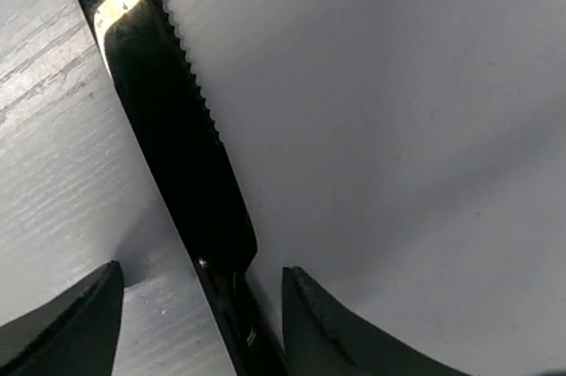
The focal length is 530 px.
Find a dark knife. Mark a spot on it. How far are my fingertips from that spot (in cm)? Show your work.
Where the fingertips would meet: at (200, 274), depth ≈ 14.9 cm
Dark knife: at (178, 140), depth ≈ 12.9 cm
Ahead = object depth - fingertip depth = 12.9 - 14.9 = -2.0 cm
Right of the fingertips ≈ -0.5 cm
Down from the fingertips ≈ -3.5 cm
Distance = sqrt(ahead^2 + right^2 + down^2) = sqrt((-2.0)^2 + (-0.5)^2 + (-3.5)^2) = 4.1 cm
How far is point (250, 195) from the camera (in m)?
0.138
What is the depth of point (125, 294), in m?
0.152
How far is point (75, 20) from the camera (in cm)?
12.0
